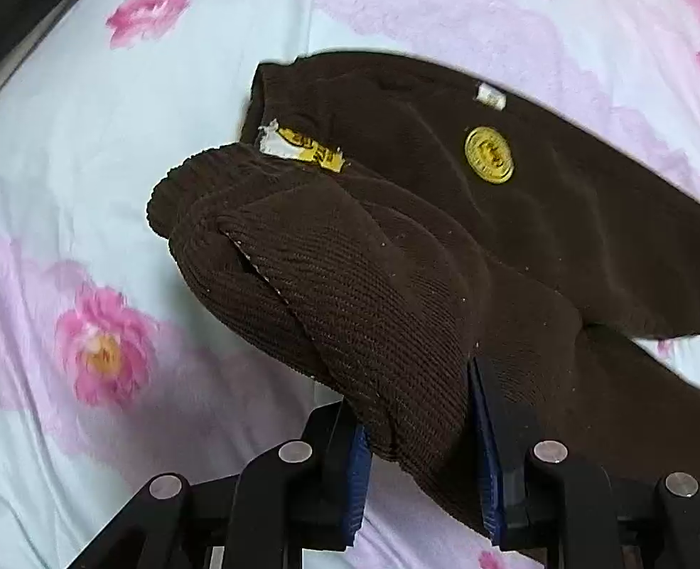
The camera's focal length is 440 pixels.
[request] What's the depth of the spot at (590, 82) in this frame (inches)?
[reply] About 14.5 inches
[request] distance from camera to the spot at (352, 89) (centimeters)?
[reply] About 27.6 centimeters
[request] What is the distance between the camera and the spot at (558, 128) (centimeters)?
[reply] About 32.7 centimeters
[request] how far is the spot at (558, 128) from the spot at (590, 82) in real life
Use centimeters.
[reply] About 11.1 centimeters
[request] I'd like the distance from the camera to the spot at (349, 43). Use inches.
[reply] About 12.4 inches
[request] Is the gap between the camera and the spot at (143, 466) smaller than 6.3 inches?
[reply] No
